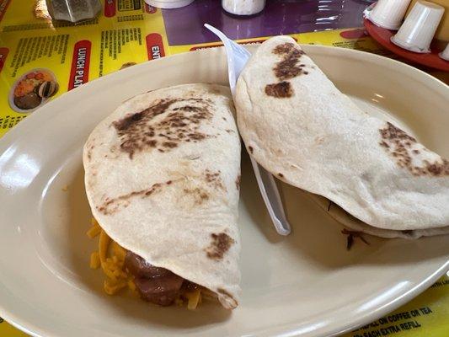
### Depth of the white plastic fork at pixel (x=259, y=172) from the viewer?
45.3 cm

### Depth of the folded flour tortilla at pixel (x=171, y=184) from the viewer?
39.7 cm

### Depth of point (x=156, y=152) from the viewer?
41.6 cm

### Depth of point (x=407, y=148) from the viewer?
42.2 cm

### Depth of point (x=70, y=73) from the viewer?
58.1 cm

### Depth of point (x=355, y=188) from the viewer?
40.6 cm

